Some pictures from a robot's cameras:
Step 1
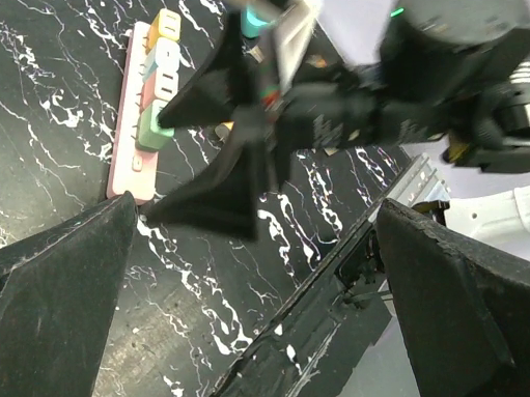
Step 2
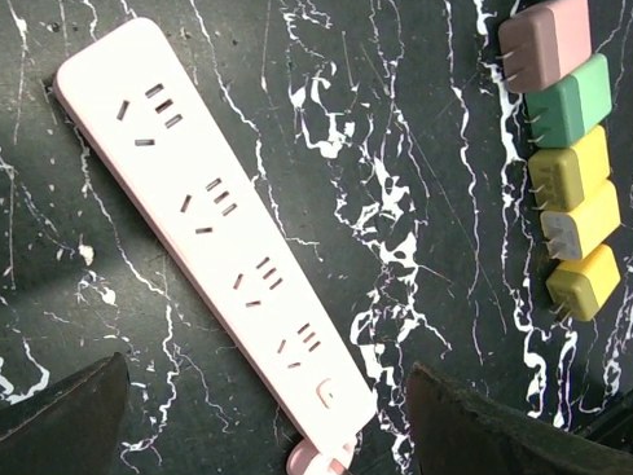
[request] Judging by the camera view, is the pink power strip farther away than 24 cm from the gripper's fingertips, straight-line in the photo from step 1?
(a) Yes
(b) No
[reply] (a)
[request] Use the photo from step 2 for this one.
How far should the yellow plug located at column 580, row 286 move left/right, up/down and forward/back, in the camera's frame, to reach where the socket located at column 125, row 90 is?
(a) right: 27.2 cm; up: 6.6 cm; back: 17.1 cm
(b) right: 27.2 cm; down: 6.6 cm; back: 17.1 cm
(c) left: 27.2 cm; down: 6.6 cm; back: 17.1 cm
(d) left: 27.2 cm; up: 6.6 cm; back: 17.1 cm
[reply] (d)
